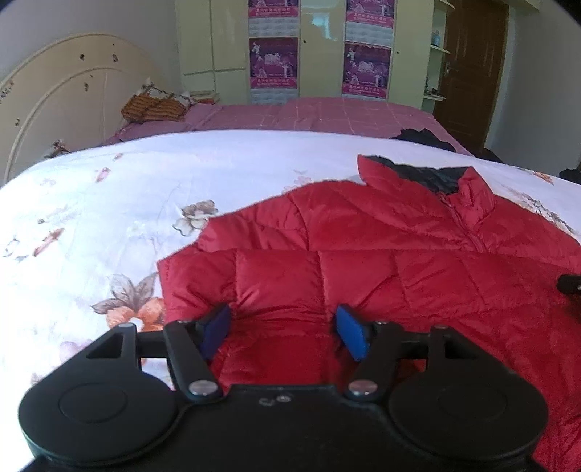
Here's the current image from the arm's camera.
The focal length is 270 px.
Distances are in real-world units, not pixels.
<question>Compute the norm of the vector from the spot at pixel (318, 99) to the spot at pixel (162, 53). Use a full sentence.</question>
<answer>The actual distance between the spot at pixel (318, 99) and the spot at pixel (162, 53) is close to 118.4 centimeters.</answer>
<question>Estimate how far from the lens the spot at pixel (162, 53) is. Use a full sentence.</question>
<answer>Along the camera's viewing axis, the spot at pixel (162, 53) is 140.7 centimeters out.</answer>
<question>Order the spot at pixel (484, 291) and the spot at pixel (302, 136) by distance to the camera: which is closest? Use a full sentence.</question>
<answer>Between the spot at pixel (484, 291) and the spot at pixel (302, 136), the one that comes first in depth is the spot at pixel (484, 291).</answer>
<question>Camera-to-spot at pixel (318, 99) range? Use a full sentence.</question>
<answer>The range from the camera to the spot at pixel (318, 99) is 150.9 centimeters.</answer>
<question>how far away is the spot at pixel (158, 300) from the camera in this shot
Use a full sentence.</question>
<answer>The z-distance from the camera to the spot at pixel (158, 300) is 17.3 centimeters.</answer>
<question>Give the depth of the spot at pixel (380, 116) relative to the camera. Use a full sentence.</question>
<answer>From the look of it, the spot at pixel (380, 116) is 130.8 centimeters from the camera.</answer>
